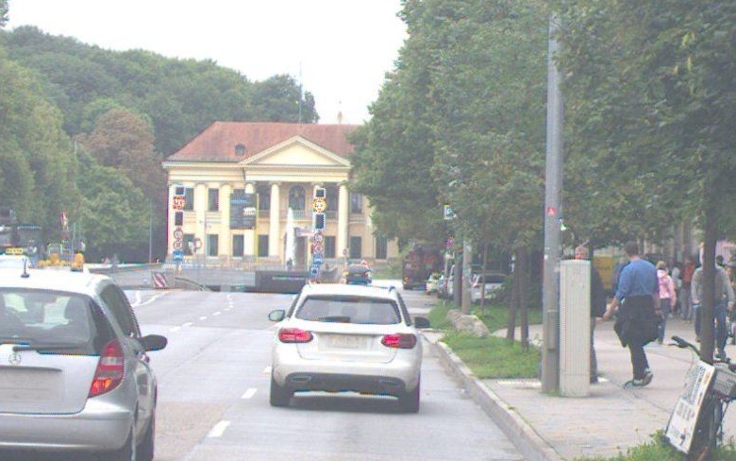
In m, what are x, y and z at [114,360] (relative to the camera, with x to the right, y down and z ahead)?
(-1.82, 0.93, 23.24)

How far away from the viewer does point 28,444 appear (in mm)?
23212

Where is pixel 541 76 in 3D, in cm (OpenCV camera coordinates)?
(242, -214, 4535)

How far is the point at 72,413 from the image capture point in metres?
23.2

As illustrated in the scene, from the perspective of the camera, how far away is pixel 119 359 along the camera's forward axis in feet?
76.2

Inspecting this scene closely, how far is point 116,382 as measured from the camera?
23273 mm

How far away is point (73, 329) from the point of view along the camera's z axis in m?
23.2

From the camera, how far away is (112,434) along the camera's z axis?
23257 mm

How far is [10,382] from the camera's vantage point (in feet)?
76.4

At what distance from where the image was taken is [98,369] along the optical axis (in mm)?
23228

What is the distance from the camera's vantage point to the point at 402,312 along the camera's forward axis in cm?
3706
